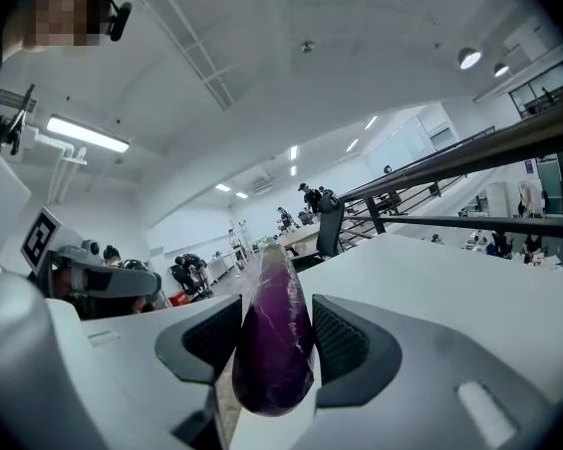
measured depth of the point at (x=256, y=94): 2.1 meters.
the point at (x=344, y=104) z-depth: 2.1 meters.
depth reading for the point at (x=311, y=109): 2.1 meters.
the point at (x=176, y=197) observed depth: 2.4 meters.
